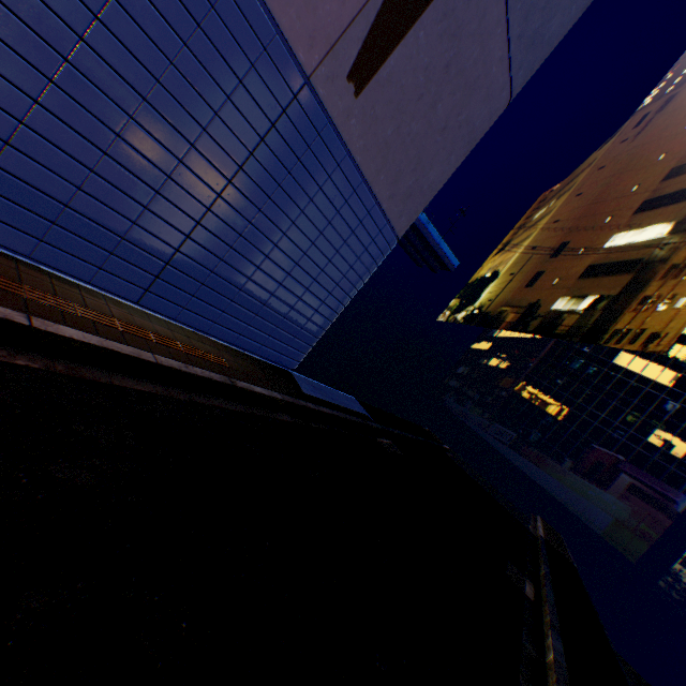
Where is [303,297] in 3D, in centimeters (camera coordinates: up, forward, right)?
(106, 799, -91)

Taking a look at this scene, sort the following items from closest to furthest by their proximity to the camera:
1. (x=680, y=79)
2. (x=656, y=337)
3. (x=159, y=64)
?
1. (x=159, y=64)
2. (x=656, y=337)
3. (x=680, y=79)

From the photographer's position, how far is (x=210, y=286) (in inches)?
248

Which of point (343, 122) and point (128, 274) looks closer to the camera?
point (128, 274)

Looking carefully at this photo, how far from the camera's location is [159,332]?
535 cm

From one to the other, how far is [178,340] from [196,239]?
66.4 inches

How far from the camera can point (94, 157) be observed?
427cm

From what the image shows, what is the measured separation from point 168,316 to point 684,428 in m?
109

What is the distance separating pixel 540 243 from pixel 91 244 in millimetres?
43216

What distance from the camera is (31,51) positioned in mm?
3510

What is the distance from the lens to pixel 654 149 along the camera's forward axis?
1230 inches

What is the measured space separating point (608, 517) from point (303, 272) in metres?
102

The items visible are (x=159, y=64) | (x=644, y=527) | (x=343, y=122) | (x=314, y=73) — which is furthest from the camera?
(x=644, y=527)

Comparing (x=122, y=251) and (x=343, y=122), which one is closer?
(x=122, y=251)

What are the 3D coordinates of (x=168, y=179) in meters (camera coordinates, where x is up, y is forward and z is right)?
(2.34, 4.92, -2.50)

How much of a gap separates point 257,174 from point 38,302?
3.60 meters

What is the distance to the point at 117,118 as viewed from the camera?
13.8 feet

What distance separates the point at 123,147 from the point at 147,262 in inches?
62.7

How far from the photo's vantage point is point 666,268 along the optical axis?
67.1ft

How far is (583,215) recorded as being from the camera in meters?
34.1

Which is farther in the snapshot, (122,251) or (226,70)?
(122,251)

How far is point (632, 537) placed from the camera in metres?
74.2

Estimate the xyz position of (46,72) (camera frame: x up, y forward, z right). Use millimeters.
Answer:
(2879, 3648, -3152)
